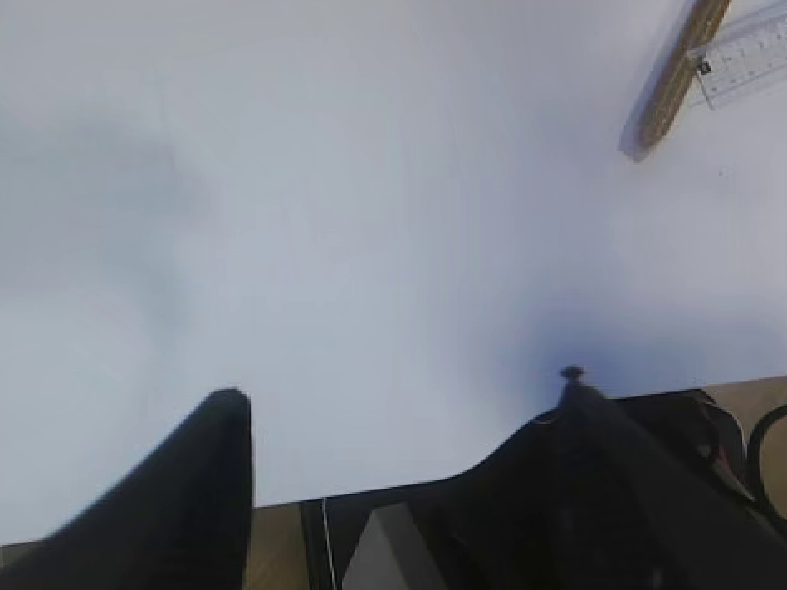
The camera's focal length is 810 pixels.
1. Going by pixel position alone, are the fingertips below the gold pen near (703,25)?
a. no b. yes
b
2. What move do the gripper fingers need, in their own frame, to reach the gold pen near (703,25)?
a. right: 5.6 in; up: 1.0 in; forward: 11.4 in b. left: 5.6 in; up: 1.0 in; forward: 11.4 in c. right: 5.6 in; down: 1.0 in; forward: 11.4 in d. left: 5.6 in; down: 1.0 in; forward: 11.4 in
a
